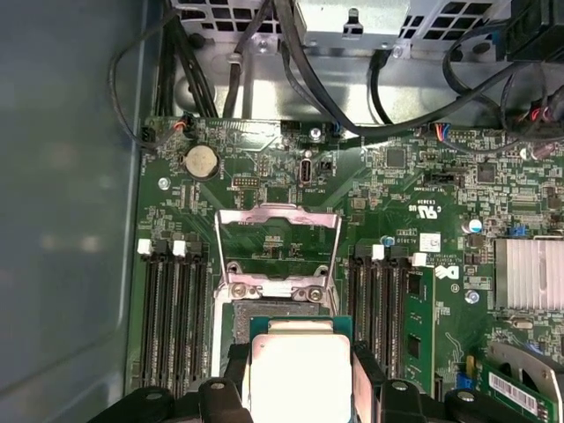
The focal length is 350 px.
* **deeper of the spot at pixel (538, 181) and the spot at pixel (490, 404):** the spot at pixel (538, 181)
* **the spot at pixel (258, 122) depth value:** 9 inches
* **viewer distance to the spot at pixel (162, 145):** 9 inches
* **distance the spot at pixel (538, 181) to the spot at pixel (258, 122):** 7 inches
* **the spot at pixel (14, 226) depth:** 5 inches
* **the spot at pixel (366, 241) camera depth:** 9 inches
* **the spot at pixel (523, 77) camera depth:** 9 inches
